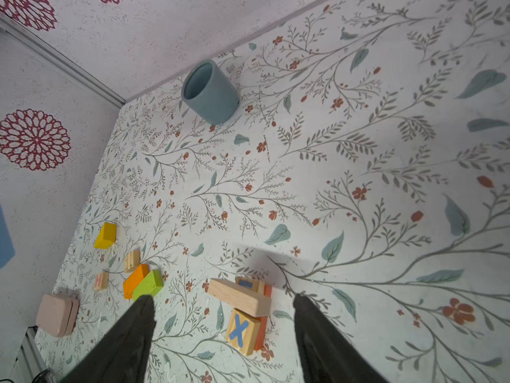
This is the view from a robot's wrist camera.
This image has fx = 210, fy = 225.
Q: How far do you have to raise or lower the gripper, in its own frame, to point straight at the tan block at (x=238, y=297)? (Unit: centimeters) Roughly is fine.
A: down 9
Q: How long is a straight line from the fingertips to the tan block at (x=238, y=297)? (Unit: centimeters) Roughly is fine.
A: 12
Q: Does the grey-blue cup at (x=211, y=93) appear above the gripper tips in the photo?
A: yes
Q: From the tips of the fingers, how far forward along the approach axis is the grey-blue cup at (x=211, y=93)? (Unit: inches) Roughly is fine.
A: 12
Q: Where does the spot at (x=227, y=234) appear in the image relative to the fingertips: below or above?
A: above
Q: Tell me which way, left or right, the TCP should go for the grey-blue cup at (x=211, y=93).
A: left
